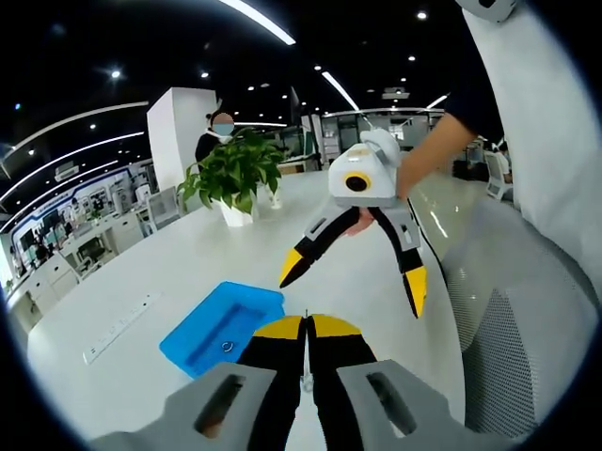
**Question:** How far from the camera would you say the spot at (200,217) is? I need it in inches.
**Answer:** Approximately 36.9 inches.

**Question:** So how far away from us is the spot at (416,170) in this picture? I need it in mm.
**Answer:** About 254 millimeters from the camera.

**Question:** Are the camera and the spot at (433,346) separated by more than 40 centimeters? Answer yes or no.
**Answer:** No

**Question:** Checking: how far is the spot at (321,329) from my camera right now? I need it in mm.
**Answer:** I'd say 91 millimeters.

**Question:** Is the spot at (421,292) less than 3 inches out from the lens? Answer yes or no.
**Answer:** No

